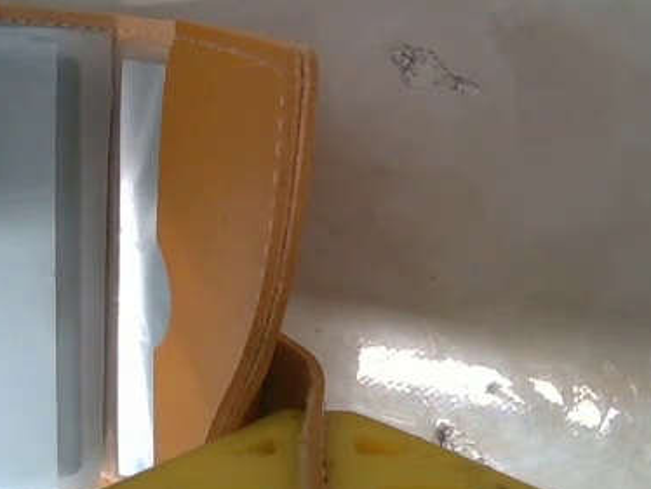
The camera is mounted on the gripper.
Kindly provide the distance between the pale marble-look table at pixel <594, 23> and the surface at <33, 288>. Approximately 11.1 centimetres
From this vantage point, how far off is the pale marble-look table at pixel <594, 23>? Approximately 11.1 centimetres
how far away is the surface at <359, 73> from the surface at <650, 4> Approximately 4.9 centimetres
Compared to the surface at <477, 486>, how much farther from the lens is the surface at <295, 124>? Approximately 2.7 centimetres
